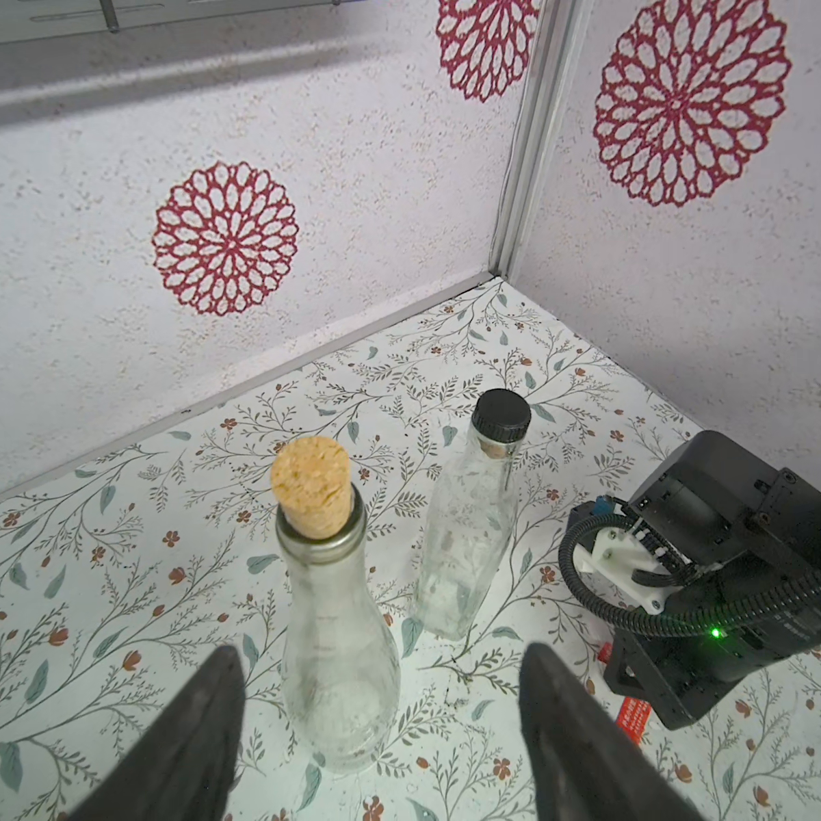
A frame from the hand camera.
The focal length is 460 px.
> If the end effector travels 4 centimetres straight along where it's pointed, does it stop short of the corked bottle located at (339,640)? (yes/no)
Yes.
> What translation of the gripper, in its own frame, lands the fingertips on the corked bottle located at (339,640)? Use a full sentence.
Measured from the fingertips in gripper coordinates, the corked bottle located at (339,640) lies 2.0 centimetres left, 7.4 centimetres down and 6.2 centimetres forward.
